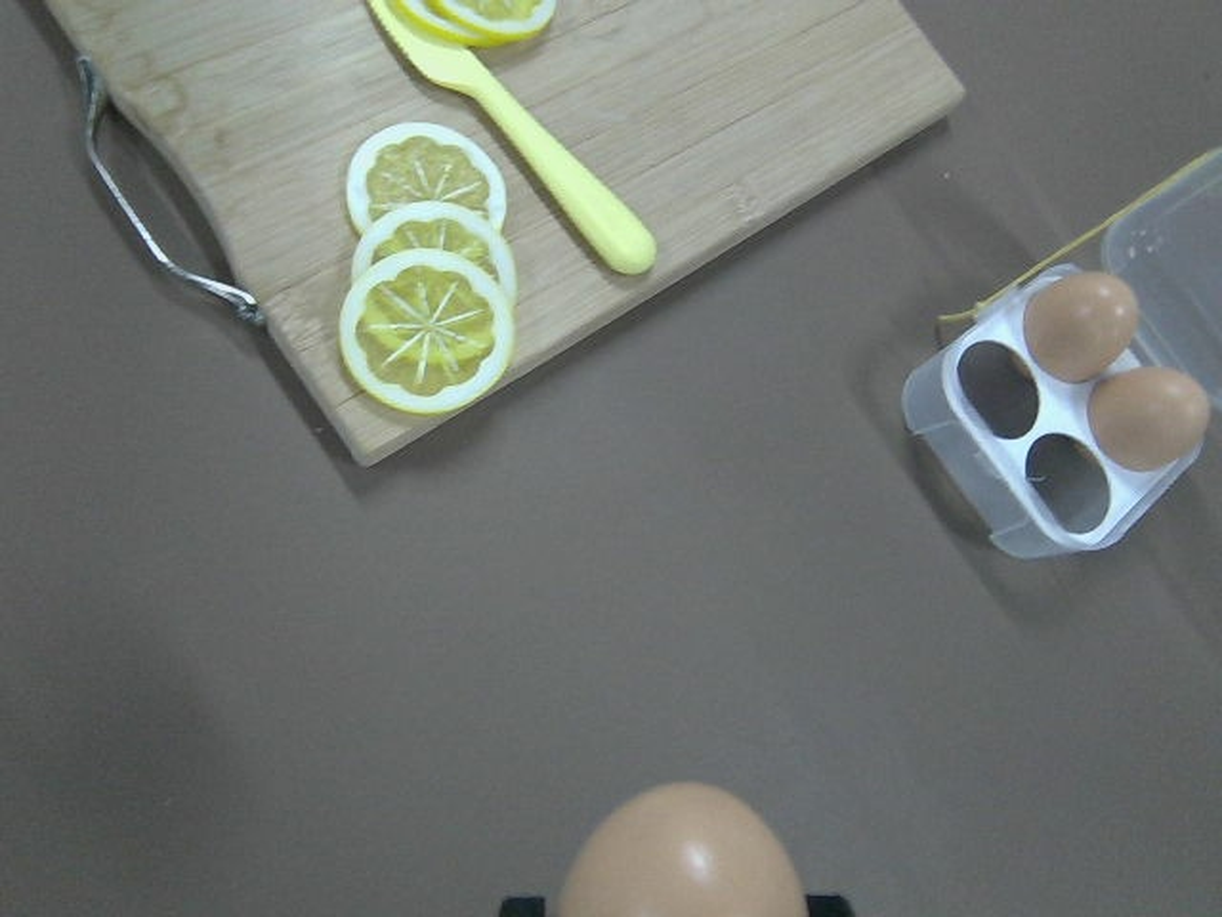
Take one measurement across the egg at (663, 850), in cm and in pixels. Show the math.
Real size: about 3.6 cm
Edge pixels: (581, 850), (783, 850)
Apparent size = 783 - 581 = 202 px
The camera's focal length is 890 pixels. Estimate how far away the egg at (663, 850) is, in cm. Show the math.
Distance = focal length * real size / apparent size = 890 * 3.6 / 202 = 15.9 cm
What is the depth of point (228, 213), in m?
0.31
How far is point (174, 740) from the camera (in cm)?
27.3
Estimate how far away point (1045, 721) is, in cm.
36.7
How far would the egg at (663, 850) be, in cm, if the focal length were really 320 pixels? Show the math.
Distance = focal length * real size / apparent size = 320 * 3.6 / 202 = 5.7 cm
